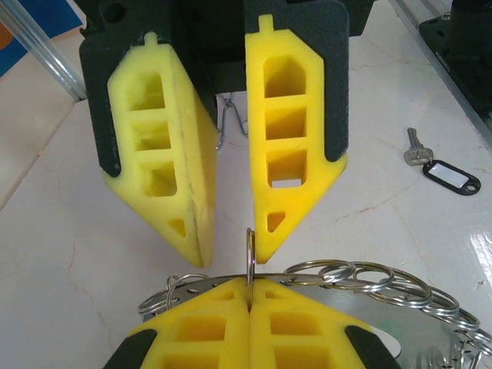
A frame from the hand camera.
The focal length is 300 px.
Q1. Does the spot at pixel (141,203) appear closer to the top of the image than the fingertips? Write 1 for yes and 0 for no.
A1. 1

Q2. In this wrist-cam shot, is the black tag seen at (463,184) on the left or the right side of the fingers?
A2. right

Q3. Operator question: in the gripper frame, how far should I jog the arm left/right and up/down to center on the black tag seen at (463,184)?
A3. 18.8 centimetres right, then 4.2 centimetres down

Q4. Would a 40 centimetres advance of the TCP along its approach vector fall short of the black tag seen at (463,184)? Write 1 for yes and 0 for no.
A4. 0

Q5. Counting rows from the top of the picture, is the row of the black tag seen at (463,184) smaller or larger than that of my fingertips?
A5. smaller

